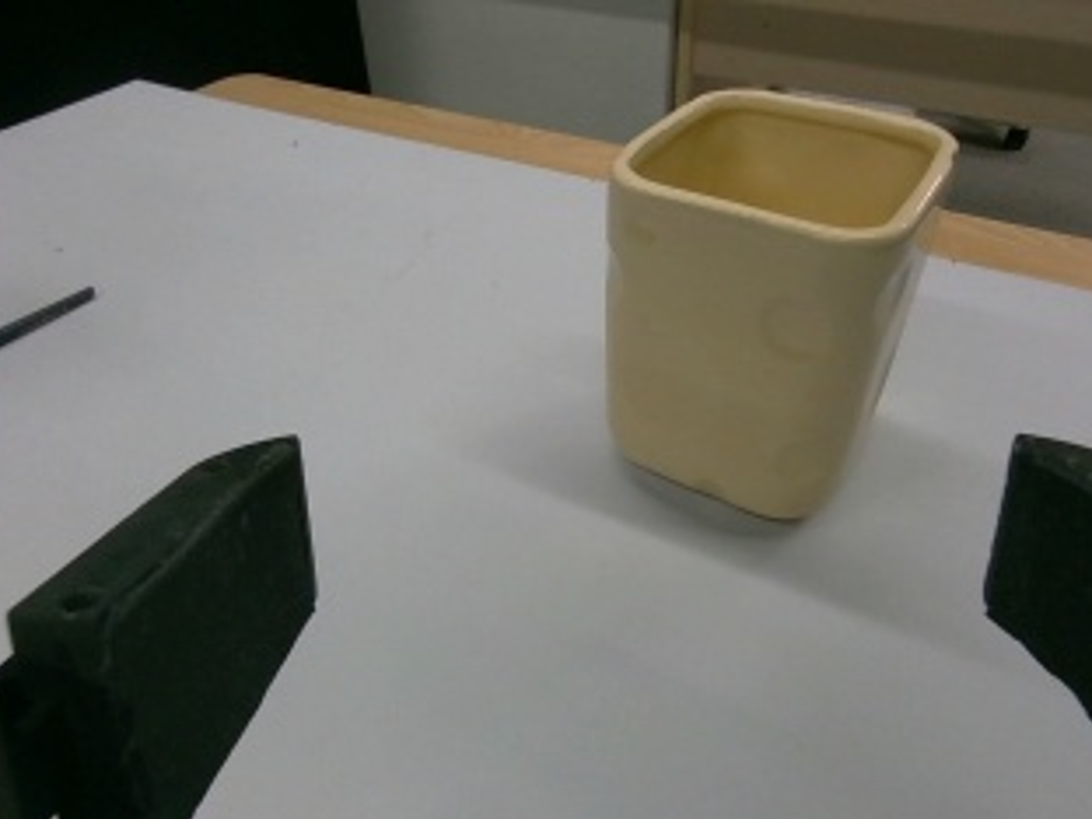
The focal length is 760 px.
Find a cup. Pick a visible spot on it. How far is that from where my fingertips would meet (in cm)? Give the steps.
Where the fingertips would meet: at (639, 463), depth ≈ 11.2 cm
Cup: at (775, 292), depth ≈ 19.1 cm
Ahead = object depth − fingertip depth = 19.1 − 11.2 = 7.9 cm
Right of the fingertips ≈ 4.0 cm
Down from the fingertips ≈ -3.8 cm
Distance = √(ahead² + right² + down²) = √(7.9² + 4.0² + (-3.8)²) = 9.6 cm
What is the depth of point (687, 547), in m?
0.244
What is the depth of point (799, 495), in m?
0.236
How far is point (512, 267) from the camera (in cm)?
37.4
